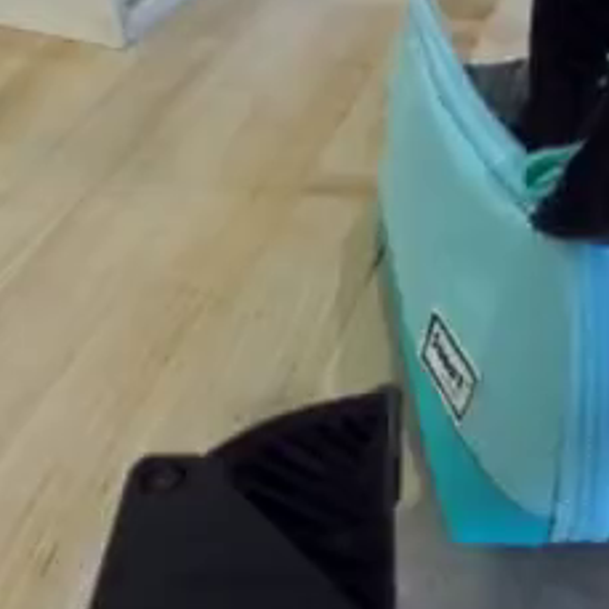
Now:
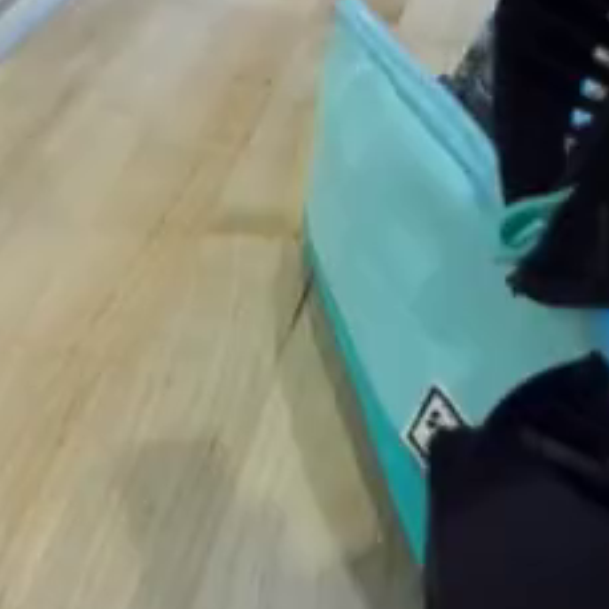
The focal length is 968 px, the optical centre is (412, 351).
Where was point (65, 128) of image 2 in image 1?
[187, 102]
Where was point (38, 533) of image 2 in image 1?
[144, 428]
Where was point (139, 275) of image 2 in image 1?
[241, 228]
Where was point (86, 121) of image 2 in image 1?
[206, 96]
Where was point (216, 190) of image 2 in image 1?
[313, 159]
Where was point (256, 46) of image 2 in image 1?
[360, 34]
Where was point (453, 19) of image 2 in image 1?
hidden
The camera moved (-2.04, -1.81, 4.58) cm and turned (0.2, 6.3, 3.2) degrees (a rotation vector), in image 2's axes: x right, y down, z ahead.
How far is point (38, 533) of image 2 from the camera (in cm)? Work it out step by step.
Match in image 1: (144, 428)
Lens distortion: small
With the camera's turn undone = (144, 428) rotated by (-0.2, -6.3, -3.2) degrees = (30, 453)
Parallax in y = 453 - 533 = -80 px
Pixels from centre = 453 - 351 = 102 px
Depth = (focal length × move down - pixels from centre × move ahead) / parallax = (968 × (-1.81) - 102 × 4.58) / (-80) = (-1752.08 - 467.16) / (-80) = -2219.24 / (-80) = 27.7 cm
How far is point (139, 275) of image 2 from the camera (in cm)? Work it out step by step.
Match in image 1: (241, 228)
Lens distortion: small
With the camera's turn undone = (241, 228) rotated by (-0.2, -6.3, -3.2) degrees = (122, 241)
Parallax in y = 241 - 275 = -34 px
Pixels from centre = 241 - 351 = -110 px
Depth = (focal length × move down - pixels from centre × move ahead) / parallax = (968 × (-1.81) - (-110) × 4.58) / (-34) = (-1752.08 - (-503.8)) / (-34) = -1248.28 / (-34) = 36.7 cm
